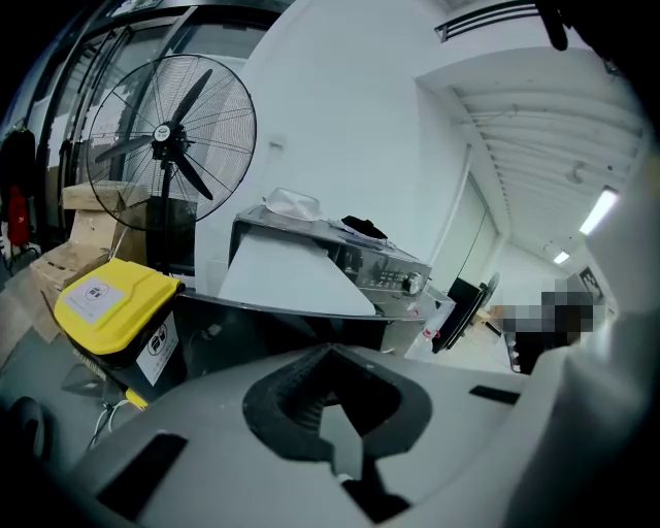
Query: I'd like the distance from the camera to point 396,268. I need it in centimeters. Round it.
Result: It's 40 centimeters away.
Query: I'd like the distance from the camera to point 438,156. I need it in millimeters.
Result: The depth is 1203 millimeters.
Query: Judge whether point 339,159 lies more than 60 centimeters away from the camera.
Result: Yes
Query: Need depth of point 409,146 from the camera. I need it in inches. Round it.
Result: Maybe 42 inches.
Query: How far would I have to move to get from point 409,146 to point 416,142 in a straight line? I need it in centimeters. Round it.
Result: Around 10 centimeters.
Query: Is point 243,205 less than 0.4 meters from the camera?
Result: No
